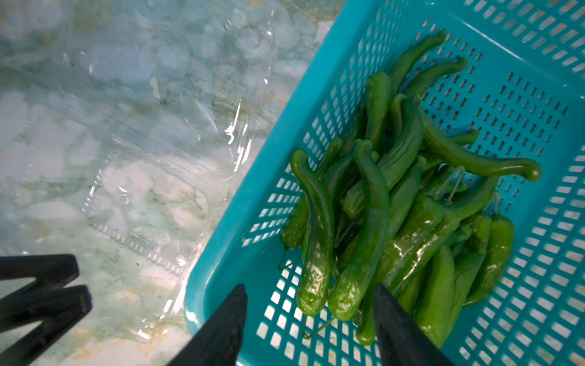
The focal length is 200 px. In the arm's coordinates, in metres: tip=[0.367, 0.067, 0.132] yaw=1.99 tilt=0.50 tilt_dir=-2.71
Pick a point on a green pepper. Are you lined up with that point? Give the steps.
Green pepper: at (293, 230)
Going straight down, the gripper lands at: (303, 266)
Offset right in the image ≈ -0.008 m
Offset up in the image ≈ 0.012 m
Image right, in the arm's axes = (cos(yaw), sin(yaw)) = (cos(1.99), sin(1.99)) = (-0.407, 0.913)
Image up, in the arm's axes = (-sin(yaw), cos(yaw)) = (-0.913, -0.407)
Move = offset right * image right + offset up * image up = -0.008 * (-0.407, 0.913) + 0.012 * (-0.913, -0.407) = (-0.008, -0.012) m
New position = tip + move = (0.367, 0.067) + (-0.008, -0.012) = (0.359, 0.055) m
Distance to move = sqrt((-0.008)^2 + (-0.012)^2) = 0.014 m
Lined up (within 0.02 m)? 0.014 < 0.02, so yes
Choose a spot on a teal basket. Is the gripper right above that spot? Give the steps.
Teal basket: at (515, 95)
Going straight down, the gripper lands at: (303, 266)
Offset right in the image ≈ 0.218 m
Offset up in the image ≈ 0.137 m
Image right, in the arm's axes = (cos(yaw), sin(yaw)) = (cos(1.99), sin(1.99)) = (-0.407, 0.913)
Image up, in the arm's axes = (-sin(yaw), cos(yaw)) = (-0.913, -0.407)
Move = offset right * image right + offset up * image up = 0.218 * (-0.407, 0.913) + 0.137 * (-0.913, -0.407) = (-0.214, 0.143) m
New position = tip + move = (0.367, 0.067) + (-0.214, 0.143) = (0.153, 0.210) m
Distance to move = sqrt((-0.214)^2 + 0.143^2) = 0.257 m
Lined up (within 0.02 m)? 0.257 >= 0.02, so no
